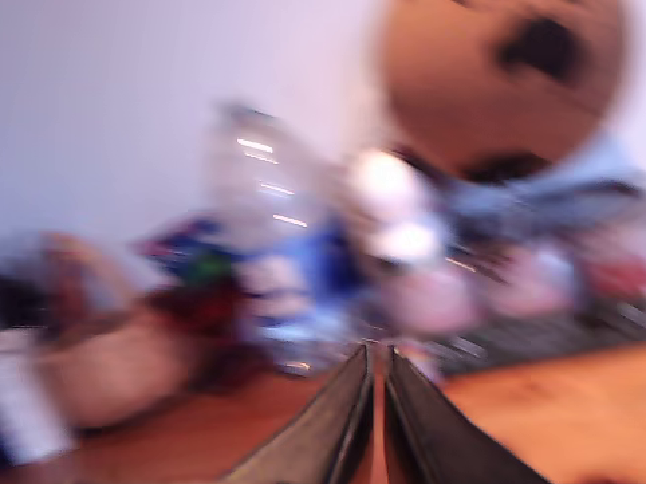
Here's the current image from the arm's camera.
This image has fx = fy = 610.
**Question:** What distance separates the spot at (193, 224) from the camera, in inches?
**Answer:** Around 32.1 in

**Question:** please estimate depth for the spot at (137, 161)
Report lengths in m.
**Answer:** Around 0.911 m

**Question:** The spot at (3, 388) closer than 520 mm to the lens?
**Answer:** No

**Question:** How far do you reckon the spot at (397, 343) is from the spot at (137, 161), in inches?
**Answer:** Around 19.3 in

